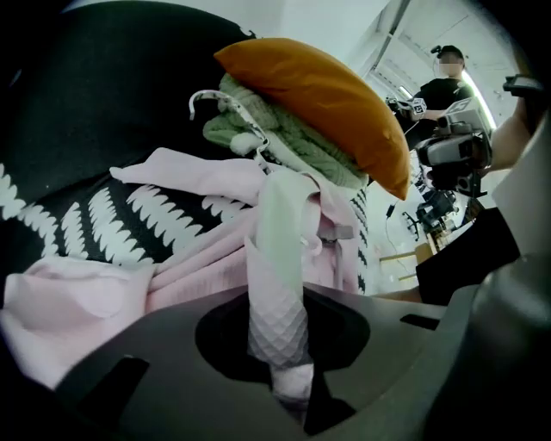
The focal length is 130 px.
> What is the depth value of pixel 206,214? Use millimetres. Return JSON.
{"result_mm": 149}
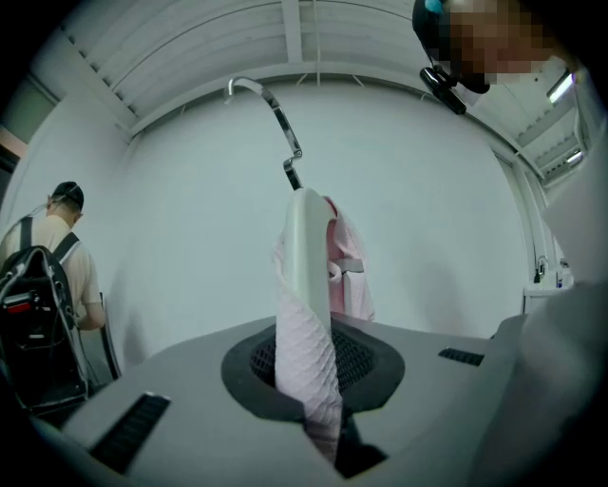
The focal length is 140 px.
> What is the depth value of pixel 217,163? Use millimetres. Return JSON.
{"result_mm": 780}
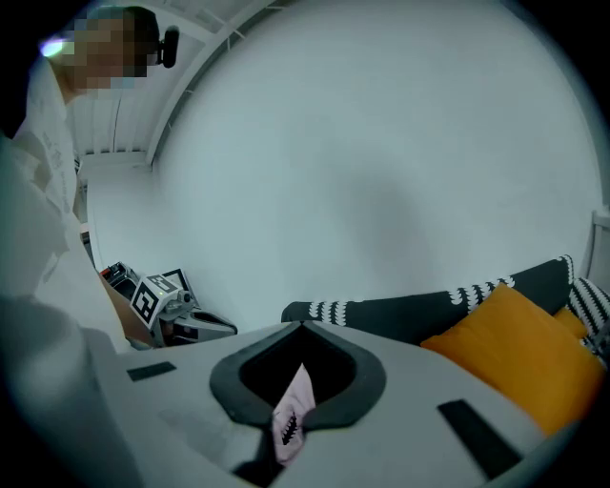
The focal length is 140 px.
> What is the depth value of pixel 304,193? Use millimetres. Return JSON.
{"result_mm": 602}
